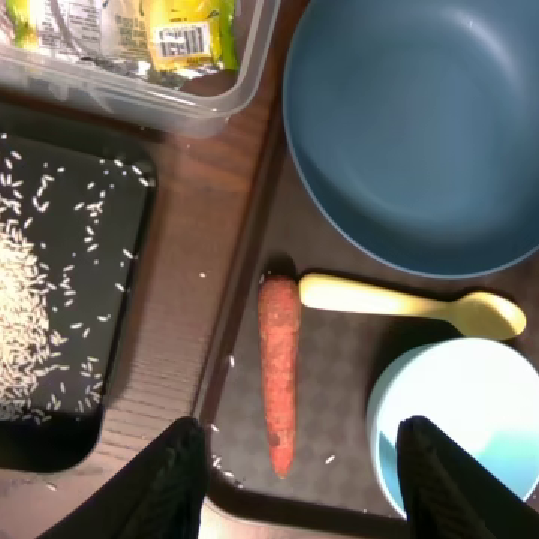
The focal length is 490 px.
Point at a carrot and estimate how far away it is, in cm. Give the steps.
Pixel: (279, 301)
Edges: (279, 277), (279, 475)
Apparent size = 475 − 277 = 198 px
True size ≈ 12.7 cm
Depth = focal length × true size / apparent size = 490 × 12.7 / 198 = 31.4 cm
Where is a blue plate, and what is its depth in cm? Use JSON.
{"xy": [440, 102], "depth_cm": 33.3}
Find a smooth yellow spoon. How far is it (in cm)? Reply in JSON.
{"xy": [484, 315], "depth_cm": 33.3}
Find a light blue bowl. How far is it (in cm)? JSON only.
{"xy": [464, 382], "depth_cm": 31.7}
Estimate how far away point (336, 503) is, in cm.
32.7
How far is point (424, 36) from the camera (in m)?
0.329
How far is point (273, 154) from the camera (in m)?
0.313
